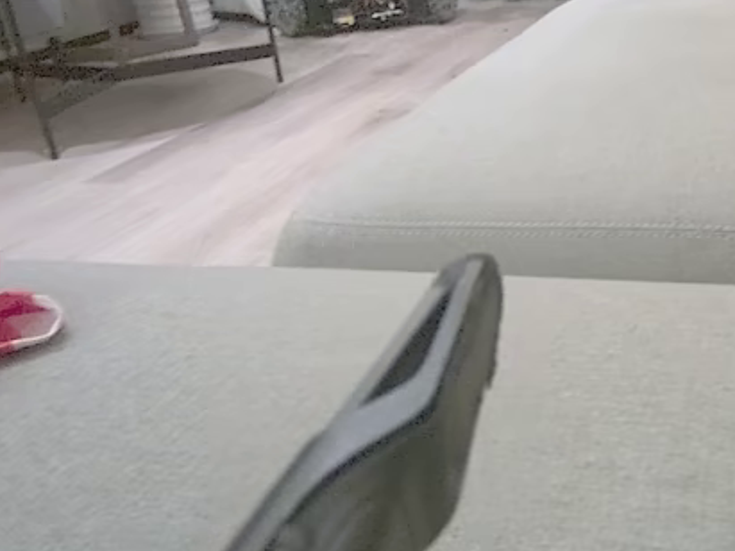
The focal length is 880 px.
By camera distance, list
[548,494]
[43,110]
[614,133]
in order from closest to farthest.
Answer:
1. [548,494]
2. [614,133]
3. [43,110]

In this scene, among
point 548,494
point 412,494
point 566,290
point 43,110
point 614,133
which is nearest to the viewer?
point 412,494

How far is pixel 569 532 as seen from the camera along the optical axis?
0.948ft

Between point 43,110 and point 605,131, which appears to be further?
point 43,110

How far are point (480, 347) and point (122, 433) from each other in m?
0.325

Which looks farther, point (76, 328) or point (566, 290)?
point (76, 328)

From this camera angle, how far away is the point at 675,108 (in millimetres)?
754

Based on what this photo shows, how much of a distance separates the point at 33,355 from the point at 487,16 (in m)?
3.175

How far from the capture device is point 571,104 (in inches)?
32.02

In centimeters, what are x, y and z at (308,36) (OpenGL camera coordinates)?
(-20.9, 87.5, -341.8)

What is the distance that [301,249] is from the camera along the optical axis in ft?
2.455

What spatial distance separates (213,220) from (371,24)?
1893mm

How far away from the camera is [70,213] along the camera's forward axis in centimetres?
191.1

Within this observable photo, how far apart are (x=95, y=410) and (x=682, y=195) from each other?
40.4cm

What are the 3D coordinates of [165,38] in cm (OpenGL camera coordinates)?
(-69.9, 86.1, -351.9)

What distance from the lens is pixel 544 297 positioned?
1.502 ft

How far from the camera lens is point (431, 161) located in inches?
29.78

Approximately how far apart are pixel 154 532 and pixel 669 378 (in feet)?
0.640

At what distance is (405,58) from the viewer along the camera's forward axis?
2874mm

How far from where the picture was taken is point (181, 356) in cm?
46.3

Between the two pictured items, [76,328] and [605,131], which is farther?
[605,131]

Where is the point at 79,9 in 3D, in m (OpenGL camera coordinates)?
(-0.938, 0.909, -3.381)

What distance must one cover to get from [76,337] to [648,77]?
0.583 meters
